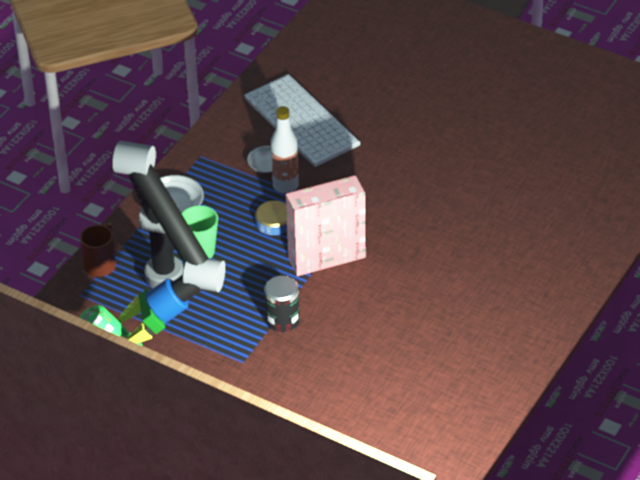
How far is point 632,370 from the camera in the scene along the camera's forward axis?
5798 mm

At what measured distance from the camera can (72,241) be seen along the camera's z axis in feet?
20.20

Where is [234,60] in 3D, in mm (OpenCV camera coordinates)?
(-247, -519, 6670)

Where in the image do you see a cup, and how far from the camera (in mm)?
[203,226], 5216 mm

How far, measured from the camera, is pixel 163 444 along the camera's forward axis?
4.83 m

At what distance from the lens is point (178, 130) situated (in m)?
6.46

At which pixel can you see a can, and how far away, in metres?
[282,304], 4.977 metres

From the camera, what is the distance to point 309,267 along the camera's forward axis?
516.0cm

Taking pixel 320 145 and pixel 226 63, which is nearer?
pixel 320 145

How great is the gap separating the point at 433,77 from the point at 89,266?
103.2 cm

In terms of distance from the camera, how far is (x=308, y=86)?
5621mm

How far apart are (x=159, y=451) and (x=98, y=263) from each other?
51.2cm

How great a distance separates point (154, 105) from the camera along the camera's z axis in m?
6.54

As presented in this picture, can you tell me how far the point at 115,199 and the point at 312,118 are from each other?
942 mm

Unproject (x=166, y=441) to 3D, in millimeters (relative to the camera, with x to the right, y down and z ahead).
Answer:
(-321, 421, 4818)

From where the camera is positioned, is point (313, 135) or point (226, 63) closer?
point (313, 135)

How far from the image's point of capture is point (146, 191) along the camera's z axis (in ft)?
15.57

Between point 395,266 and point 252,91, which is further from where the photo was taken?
point 252,91

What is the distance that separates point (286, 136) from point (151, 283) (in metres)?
0.46
